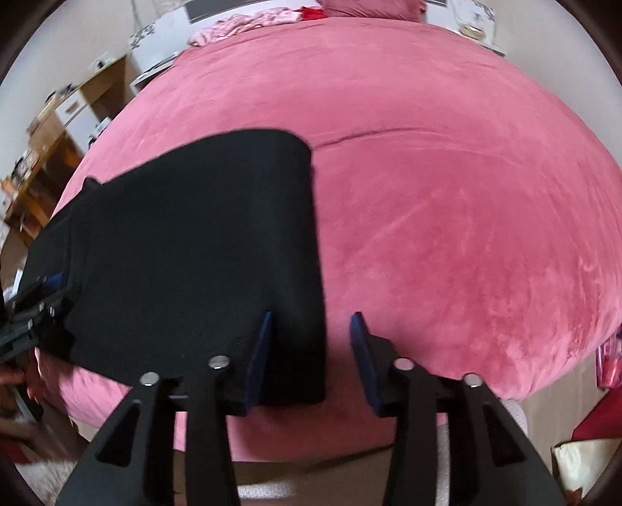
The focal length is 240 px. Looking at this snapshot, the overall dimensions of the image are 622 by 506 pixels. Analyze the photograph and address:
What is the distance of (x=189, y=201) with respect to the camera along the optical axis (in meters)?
0.159

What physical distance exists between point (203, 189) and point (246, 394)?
14.8 cm

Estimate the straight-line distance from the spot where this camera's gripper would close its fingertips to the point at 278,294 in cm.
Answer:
2.6

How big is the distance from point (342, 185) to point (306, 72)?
0.845 feet

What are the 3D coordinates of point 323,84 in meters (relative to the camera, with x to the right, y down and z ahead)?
(0.017, -0.233, 0.254)

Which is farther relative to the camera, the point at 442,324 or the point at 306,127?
the point at 306,127

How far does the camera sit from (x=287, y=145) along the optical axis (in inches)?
6.72

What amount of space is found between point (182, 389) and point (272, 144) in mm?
171

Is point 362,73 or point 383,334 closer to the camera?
point 383,334

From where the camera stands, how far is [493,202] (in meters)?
0.150

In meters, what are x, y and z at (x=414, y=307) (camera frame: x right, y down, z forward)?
(0.058, 0.026, 0.123)

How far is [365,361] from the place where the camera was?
8.7cm

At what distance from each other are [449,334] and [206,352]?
0.465 feet

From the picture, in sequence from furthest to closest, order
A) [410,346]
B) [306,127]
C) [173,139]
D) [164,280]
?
[173,139]
[306,127]
[164,280]
[410,346]

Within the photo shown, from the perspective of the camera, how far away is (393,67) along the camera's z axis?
0.276 meters

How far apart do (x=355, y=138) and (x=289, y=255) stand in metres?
0.129

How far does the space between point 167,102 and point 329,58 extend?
1.052 feet

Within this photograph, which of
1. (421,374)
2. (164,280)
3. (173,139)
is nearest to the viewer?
(421,374)

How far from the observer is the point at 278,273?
0.451 feet

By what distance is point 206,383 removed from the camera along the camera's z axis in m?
0.064

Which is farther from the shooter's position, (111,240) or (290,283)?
(111,240)

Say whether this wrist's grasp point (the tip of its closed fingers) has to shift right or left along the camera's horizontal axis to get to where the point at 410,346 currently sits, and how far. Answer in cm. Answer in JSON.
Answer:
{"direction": "right", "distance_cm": 5.3}

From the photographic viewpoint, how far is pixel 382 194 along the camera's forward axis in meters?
0.162

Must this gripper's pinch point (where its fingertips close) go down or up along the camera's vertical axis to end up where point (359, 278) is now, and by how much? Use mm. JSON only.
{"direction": "up", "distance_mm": 26}

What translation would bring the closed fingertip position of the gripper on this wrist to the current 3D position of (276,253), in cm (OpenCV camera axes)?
(-2.1, -4.1, 1.2)

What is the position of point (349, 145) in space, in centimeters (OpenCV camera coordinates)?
(3.4, -9.9, 18.8)

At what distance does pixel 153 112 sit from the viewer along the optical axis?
323 mm
